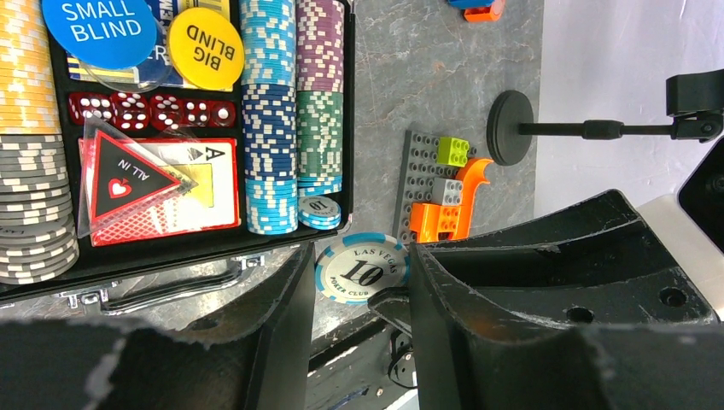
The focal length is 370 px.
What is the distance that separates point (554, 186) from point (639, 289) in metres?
0.554

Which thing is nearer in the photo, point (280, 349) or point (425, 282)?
point (280, 349)

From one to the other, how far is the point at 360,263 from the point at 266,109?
16.0 centimetres

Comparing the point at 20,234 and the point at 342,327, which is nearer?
the point at 20,234

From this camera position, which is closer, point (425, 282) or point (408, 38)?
point (425, 282)

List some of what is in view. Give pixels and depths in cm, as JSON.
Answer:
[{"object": "card deck", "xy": [171, 192], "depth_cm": 23.9}]

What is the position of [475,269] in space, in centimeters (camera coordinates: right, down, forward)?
(4.7, 2.8, 16.2)

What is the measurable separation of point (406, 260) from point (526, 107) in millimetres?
486

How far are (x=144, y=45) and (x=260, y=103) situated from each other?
75mm

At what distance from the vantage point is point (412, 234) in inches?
17.18

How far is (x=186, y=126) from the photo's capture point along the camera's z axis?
0.246 metres

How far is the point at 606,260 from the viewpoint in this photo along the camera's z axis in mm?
160

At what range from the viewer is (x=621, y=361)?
0.031m

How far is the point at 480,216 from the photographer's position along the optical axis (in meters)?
0.543

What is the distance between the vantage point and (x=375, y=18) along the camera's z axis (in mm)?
362

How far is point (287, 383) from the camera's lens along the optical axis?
0.261 ft

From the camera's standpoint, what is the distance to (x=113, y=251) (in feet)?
0.741

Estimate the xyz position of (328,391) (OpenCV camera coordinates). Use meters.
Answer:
(-0.044, 0.203, 0.404)
